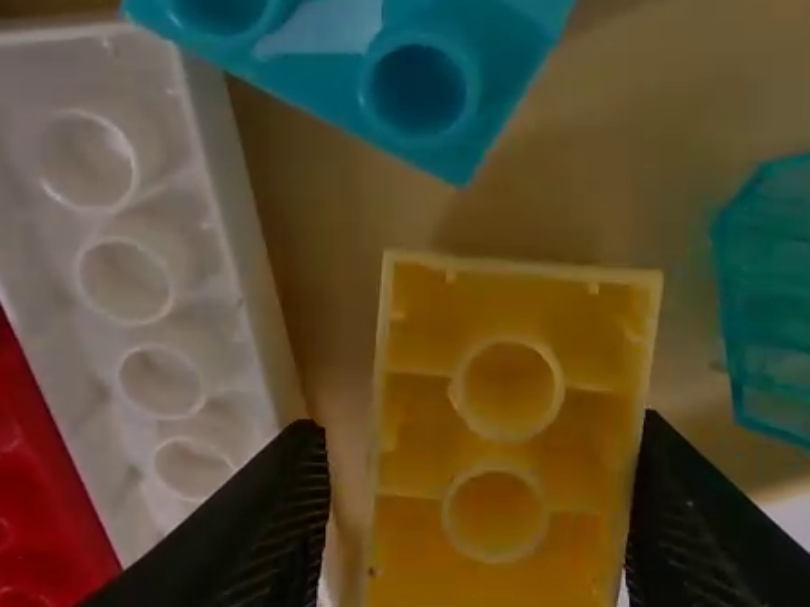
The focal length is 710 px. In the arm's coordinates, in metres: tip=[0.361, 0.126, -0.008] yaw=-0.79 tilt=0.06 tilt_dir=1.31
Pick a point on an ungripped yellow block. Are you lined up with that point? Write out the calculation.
Ungripped yellow block: at (499, 456)
Where the gripper would land: (474, 456)
Offset right in the image ≈ 0.003 m
Offset up in the image ≈ 0.011 m
Image right, in the arm's axes = (cos(yaw), sin(yaw)) = (cos(-0.79), sin(-0.79)) = (0.704, -0.710)
Image up, in the arm's axes = (-sin(yaw), cos(yaw)) = (0.710, 0.704)
Move = offset right × image right + offset up × image up = 0.003 × (0.704, -0.710) + 0.011 × (0.710, 0.704) = (0.010, 0.006) m
Goal = tip + move = (0.361, 0.126) + (0.010, 0.006) = (0.371, 0.132) m
Distance to move = √(0.010² + 0.006²) = 0.012 m
Lined up (within 0.02 m)? 0.012 < 0.02, so yes
